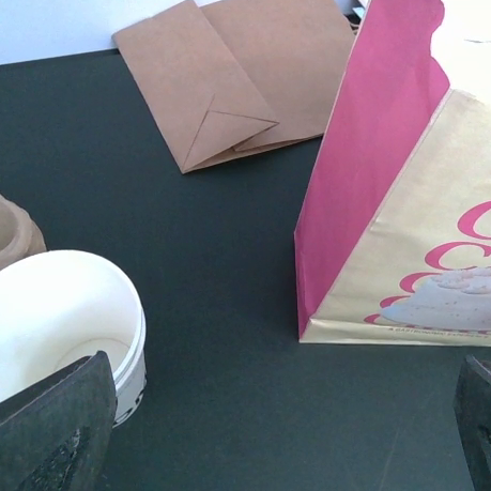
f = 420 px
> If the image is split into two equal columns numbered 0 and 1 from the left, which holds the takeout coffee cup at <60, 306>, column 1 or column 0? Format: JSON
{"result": "column 0"}
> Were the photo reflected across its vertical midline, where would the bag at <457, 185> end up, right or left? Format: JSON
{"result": "left"}
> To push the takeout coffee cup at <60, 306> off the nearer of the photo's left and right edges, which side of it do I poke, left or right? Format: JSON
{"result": "right"}
